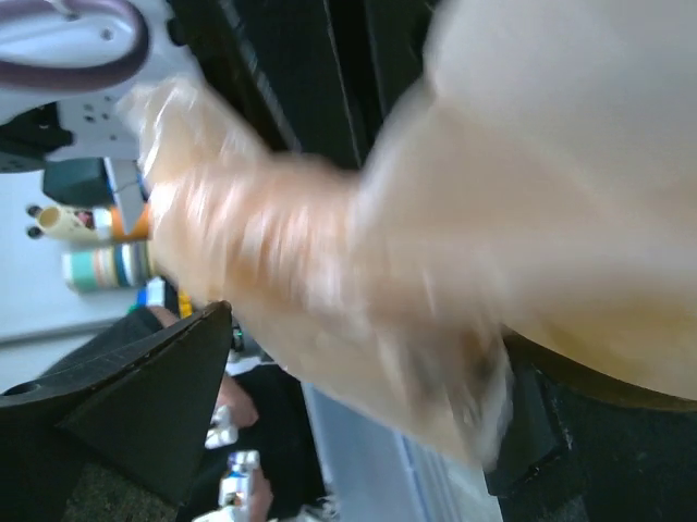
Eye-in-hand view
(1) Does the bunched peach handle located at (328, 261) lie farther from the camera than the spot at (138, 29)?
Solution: no
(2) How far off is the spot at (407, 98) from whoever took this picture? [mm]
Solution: 87 millimetres
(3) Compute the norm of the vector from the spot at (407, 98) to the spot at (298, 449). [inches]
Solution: 35.7 inches
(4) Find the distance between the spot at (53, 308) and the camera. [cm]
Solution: 244.0 centimetres
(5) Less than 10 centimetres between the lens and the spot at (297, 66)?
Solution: yes
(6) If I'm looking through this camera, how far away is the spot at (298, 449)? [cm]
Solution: 87.8 centimetres
